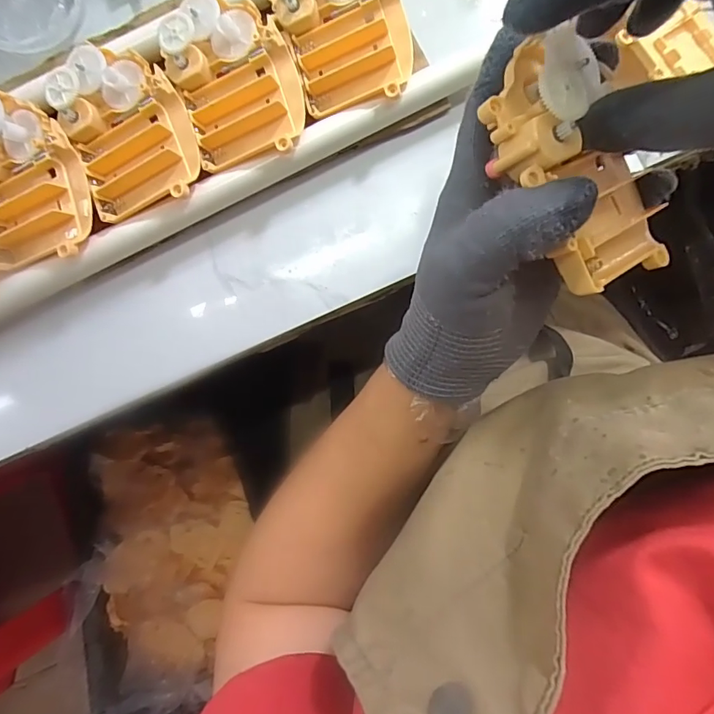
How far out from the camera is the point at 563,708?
15.0 cm

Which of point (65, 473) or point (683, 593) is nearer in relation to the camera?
point (683, 593)

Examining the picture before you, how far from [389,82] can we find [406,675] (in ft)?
0.911

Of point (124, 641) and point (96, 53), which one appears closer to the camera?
point (96, 53)

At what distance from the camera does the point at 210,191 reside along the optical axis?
0.270 m

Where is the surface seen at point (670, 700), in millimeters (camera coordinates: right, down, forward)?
(88, 96, 147)

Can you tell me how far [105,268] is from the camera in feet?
0.914

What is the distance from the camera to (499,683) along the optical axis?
15.7 centimetres

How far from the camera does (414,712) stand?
0.518 ft

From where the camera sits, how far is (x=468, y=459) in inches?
8.79

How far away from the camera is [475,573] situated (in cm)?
18.6

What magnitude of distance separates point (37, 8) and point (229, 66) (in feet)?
0.524

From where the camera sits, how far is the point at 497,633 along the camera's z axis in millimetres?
168

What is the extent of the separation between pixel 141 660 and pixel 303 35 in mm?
1010

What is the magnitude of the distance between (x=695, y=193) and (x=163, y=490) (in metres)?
0.907

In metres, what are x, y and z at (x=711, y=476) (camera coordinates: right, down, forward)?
(0.127, 0.042, 0.180)

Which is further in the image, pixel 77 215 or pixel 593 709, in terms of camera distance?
pixel 77 215

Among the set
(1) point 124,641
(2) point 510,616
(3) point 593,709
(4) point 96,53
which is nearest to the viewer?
(3) point 593,709

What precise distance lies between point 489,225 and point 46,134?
253 mm

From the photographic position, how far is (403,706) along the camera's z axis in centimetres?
16.1

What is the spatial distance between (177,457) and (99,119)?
0.749 m

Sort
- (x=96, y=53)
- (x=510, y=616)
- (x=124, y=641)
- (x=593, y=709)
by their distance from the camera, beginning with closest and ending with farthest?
(x=593, y=709), (x=510, y=616), (x=96, y=53), (x=124, y=641)

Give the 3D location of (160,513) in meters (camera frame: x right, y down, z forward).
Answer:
(-0.360, 0.281, 0.876)
